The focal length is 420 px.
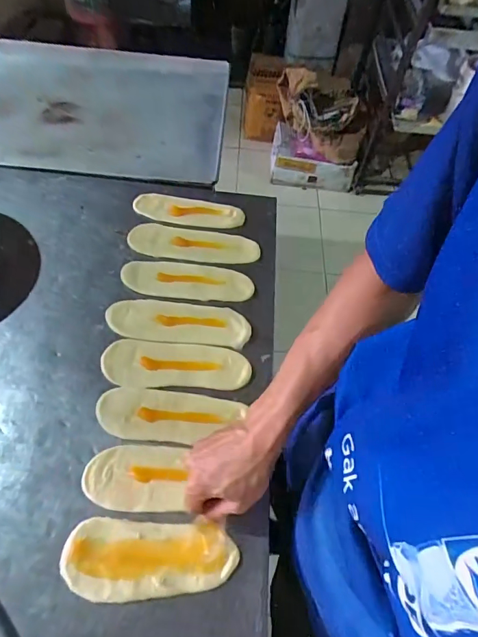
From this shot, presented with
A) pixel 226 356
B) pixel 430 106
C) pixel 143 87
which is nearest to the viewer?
pixel 226 356

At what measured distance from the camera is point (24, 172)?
2.468 feet

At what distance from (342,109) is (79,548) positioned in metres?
2.057

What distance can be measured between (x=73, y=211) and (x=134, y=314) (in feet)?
0.794

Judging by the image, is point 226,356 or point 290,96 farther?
point 290,96

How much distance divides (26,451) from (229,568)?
274mm

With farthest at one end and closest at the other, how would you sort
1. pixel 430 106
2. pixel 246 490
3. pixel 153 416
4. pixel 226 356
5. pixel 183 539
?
pixel 430 106 → pixel 226 356 → pixel 153 416 → pixel 183 539 → pixel 246 490

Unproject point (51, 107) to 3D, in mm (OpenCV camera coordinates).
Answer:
(-412, -463, 914)

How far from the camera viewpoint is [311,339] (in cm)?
40.7

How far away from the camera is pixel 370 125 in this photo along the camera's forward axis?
6.565 ft

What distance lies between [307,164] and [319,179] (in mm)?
96

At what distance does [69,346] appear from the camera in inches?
22.76

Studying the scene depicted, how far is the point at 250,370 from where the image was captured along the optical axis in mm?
574

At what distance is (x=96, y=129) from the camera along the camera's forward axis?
83.9 cm

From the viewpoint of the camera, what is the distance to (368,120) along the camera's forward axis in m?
2.042

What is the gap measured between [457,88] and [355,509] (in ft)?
6.586

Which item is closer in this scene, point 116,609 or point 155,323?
point 116,609

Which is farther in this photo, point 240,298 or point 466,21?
point 466,21

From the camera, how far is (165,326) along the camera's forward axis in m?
0.603

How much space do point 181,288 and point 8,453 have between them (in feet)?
1.026

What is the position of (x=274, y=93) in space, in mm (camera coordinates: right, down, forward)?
(190, -1211, 2242)

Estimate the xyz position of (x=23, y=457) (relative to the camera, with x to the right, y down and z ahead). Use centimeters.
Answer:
(-25.7, 16.5, 49.7)

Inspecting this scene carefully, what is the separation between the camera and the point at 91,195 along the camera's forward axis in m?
0.728
